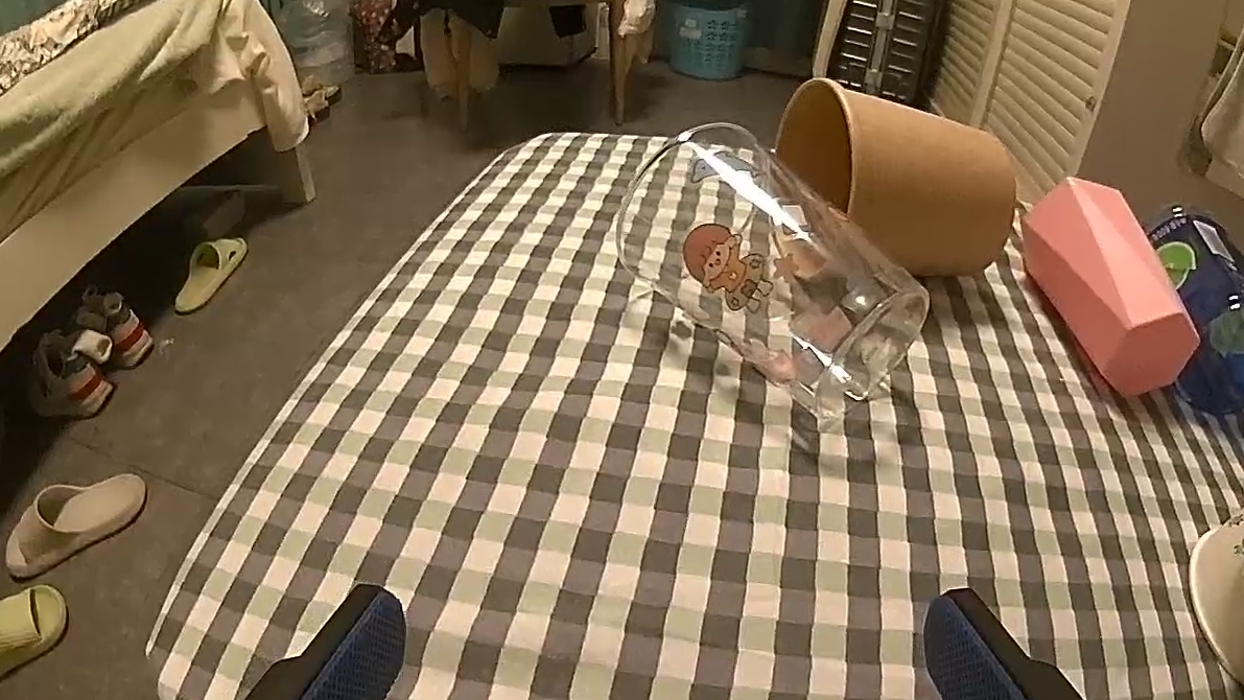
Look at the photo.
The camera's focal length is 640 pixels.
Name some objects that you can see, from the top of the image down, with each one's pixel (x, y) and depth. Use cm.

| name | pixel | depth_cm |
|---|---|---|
| blue plastic basket | [706, 41] | 206.8 |
| brown paper cup | [936, 194] | 23.0 |
| clear glass cup | [712, 222] | 20.1 |
| pink cup | [1085, 249] | 23.8 |
| green slipper | [212, 262] | 110.9 |

